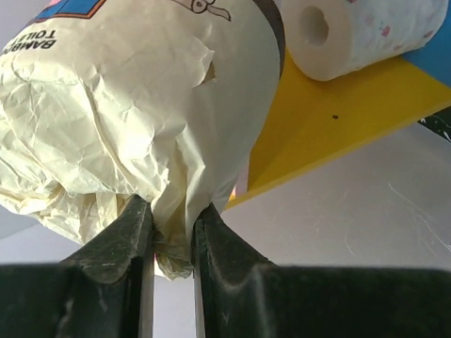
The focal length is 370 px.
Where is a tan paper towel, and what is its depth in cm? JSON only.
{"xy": [136, 88], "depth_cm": 10.9}
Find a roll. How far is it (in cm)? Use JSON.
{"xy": [355, 10], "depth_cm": 31.6}
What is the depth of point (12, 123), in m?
0.116
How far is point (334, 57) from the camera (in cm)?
34.6
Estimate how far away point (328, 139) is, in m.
0.343
